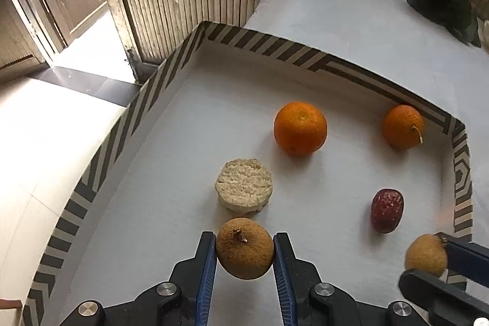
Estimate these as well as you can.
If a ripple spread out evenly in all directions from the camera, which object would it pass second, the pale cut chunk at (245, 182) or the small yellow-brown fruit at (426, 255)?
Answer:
the pale cut chunk
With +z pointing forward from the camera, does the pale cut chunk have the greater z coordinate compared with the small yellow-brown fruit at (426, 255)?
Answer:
yes
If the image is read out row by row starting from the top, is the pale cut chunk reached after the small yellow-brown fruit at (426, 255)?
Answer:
no
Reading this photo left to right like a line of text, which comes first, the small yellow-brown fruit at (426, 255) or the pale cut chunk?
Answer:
the pale cut chunk
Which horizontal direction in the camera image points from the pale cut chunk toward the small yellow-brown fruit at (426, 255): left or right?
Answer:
right
